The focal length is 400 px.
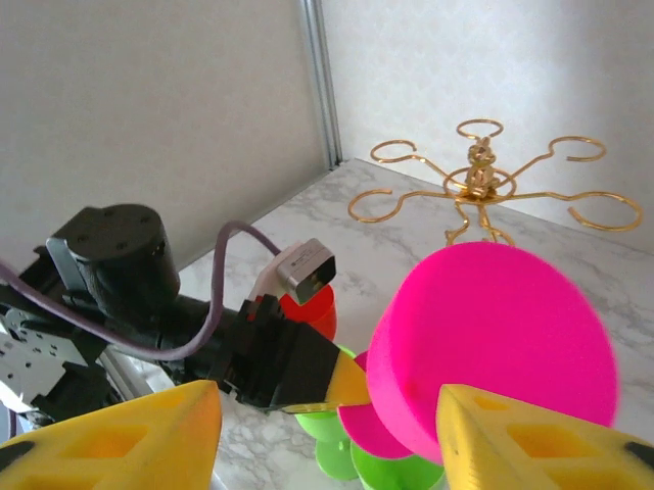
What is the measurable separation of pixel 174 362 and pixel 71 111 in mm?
563

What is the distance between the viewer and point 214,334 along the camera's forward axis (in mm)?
282

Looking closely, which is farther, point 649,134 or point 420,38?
point 420,38

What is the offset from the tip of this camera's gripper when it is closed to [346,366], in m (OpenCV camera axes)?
(0.013, 0.043, 0.176)

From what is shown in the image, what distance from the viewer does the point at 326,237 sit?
0.838 m

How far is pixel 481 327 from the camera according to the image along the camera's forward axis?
0.466 feet

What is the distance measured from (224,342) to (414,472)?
20.7 centimetres

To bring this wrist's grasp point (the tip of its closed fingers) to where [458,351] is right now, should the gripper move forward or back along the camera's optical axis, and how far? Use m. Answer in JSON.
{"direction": "forward", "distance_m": 0.045}

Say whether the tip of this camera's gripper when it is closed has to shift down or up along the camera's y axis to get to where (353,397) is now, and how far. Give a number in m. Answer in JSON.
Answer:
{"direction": "down", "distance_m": 0.062}

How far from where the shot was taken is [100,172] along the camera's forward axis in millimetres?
714

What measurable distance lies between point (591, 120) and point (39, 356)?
32.21 inches

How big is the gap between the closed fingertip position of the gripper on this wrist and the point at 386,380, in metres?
0.050

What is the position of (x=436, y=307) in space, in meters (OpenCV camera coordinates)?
(0.039, 0.021, 0.142)

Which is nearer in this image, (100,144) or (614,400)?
(614,400)

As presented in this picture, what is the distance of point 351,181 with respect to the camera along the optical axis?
993mm

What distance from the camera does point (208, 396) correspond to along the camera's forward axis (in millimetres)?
86

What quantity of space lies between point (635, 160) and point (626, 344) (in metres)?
0.277

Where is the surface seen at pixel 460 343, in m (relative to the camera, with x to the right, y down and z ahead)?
(0.046, 0.033, 0.139)

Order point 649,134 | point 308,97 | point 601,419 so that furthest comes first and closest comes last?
point 308,97
point 649,134
point 601,419

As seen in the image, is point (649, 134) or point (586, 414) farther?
point (649, 134)

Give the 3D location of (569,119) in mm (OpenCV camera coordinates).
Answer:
(389, -206, 638)

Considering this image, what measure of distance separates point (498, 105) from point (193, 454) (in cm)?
77.2

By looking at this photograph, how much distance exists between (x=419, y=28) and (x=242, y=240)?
0.543m

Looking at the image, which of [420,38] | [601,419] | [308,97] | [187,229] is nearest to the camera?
[601,419]

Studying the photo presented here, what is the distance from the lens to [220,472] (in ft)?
1.670

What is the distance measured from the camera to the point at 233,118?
86.8 centimetres

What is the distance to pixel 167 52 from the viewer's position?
0.716 m
